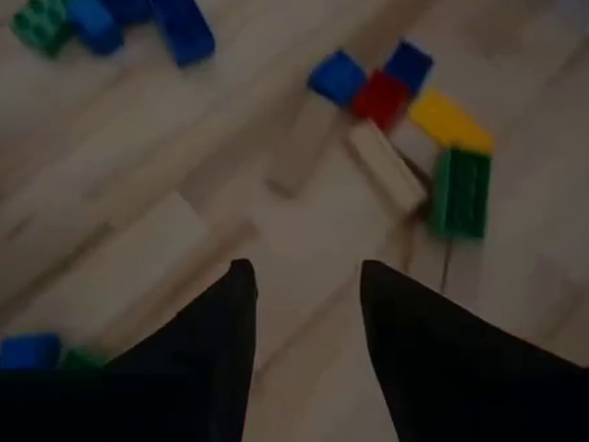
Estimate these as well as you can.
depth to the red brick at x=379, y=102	12.5 in
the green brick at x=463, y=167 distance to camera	11.7 in
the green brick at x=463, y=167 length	2.4 in
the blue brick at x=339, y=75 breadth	1.4 in
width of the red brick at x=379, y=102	1.4 in
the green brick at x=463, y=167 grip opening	1.4 in
